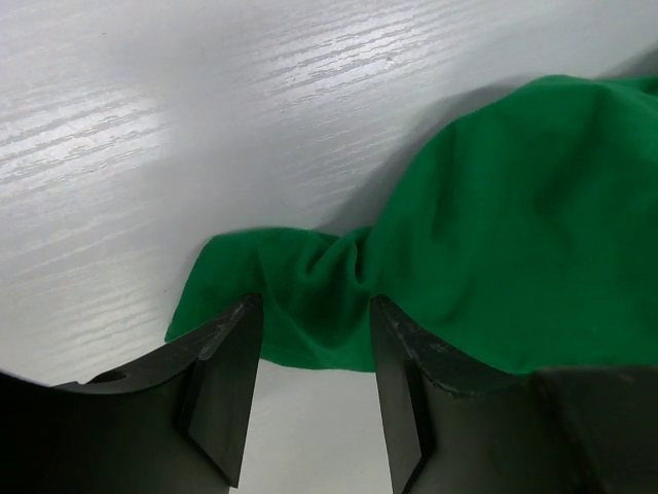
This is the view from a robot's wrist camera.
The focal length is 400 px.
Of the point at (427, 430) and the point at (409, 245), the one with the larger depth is the point at (409, 245).
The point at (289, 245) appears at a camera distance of 15.7 cm.
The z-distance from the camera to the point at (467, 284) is 17.6 cm.
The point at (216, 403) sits 9.1 cm from the camera.
